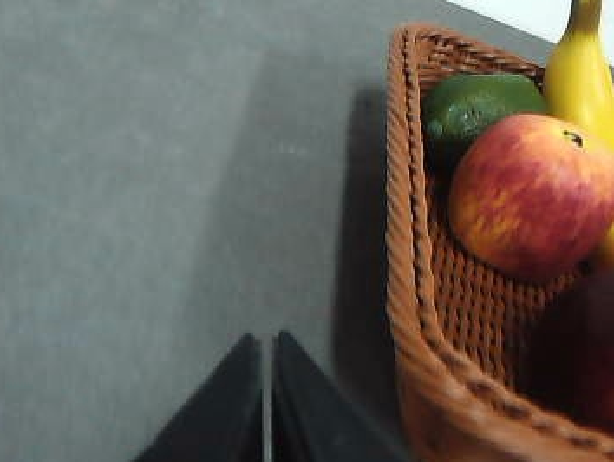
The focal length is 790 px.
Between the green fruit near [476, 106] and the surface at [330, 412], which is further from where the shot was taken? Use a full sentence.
In terms of distance to the camera, between the surface at [330, 412] and the green fruit near [476, 106] the larger belongs to the green fruit near [476, 106].

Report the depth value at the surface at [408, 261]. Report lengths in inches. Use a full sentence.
Seen from the camera, the surface at [408, 261] lies at a depth of 10.1 in.

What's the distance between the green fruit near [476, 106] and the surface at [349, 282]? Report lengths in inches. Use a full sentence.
The distance from the green fruit near [476, 106] to the surface at [349, 282] is 4.7 in.

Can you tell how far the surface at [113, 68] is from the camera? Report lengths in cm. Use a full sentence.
In camera coordinates, the surface at [113, 68] has a depth of 39.7 cm.

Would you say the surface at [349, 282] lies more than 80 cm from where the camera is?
No.

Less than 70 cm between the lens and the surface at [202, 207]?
Yes.

